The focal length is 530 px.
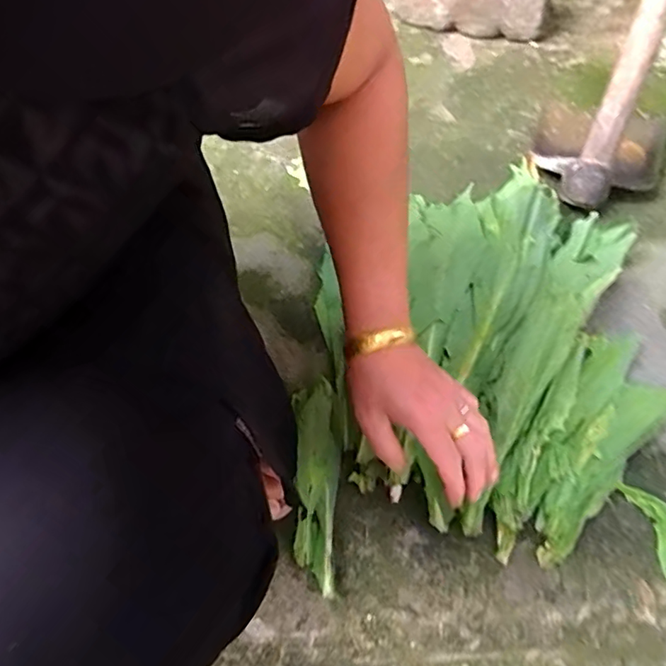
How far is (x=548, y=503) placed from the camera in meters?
0.525

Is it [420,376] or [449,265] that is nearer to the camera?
[420,376]

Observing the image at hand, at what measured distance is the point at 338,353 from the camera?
0.640 metres

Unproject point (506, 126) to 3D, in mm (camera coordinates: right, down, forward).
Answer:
(286, -339, 876)

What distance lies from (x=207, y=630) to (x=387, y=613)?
1.154 ft

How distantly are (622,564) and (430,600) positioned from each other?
0.197 m

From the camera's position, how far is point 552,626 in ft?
1.659

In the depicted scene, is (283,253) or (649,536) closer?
(649,536)

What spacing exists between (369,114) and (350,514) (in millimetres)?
393

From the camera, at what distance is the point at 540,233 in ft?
2.210

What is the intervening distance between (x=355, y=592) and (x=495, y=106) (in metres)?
0.796

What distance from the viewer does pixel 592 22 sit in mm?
1036

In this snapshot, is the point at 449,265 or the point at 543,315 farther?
the point at 449,265

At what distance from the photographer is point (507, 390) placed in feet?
1.735

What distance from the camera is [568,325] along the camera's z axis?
1.801ft

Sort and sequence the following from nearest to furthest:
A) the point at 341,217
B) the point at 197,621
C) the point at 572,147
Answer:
the point at 197,621
the point at 341,217
the point at 572,147

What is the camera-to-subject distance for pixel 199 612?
222 mm

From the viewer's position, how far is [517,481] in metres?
0.520

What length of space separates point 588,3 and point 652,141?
429 millimetres

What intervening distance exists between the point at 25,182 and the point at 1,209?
0.037ft

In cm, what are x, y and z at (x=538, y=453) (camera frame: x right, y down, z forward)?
(20.8, 12.2, 53.3)

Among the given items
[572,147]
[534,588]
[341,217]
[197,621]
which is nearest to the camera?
[197,621]

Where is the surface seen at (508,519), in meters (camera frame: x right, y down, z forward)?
(0.171, 0.182, 0.510)
